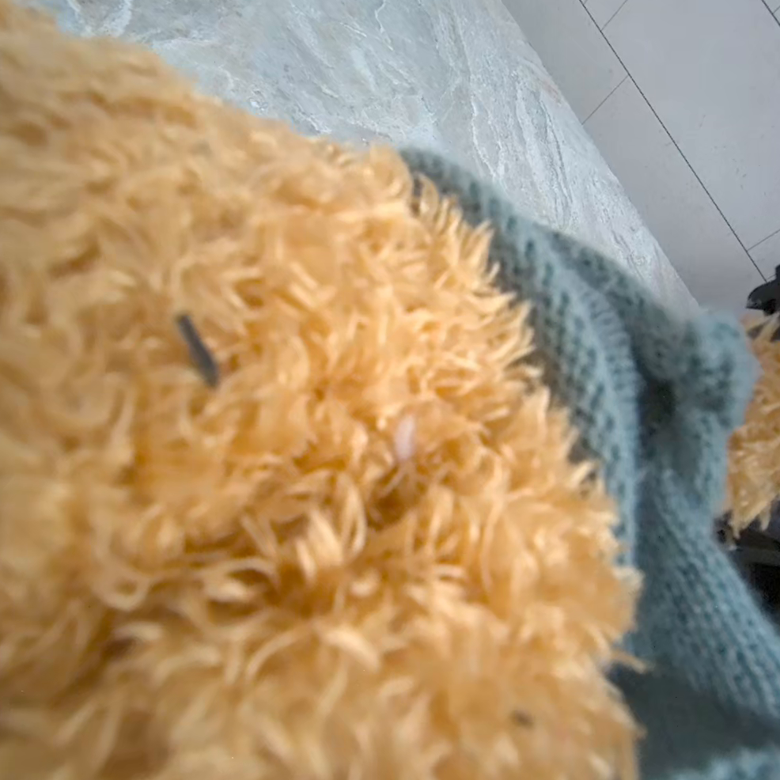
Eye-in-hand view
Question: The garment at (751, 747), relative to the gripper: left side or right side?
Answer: right

